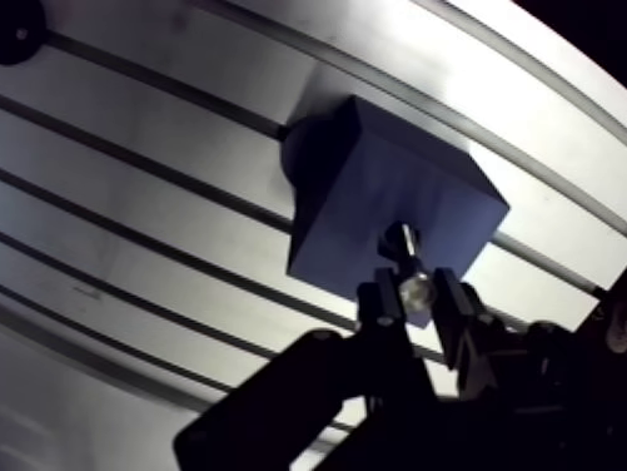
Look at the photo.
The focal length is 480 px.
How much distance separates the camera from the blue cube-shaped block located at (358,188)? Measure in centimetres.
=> approximately 19.3 centimetres
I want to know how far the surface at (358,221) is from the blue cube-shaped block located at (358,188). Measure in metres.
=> approximately 0.015 metres
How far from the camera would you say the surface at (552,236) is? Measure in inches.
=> approximately 11.0 inches
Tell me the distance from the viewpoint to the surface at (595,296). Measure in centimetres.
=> approximately 30.6 centimetres
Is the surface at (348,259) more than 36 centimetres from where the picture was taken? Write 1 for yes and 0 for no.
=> 0
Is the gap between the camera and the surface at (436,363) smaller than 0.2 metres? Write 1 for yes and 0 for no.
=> 0
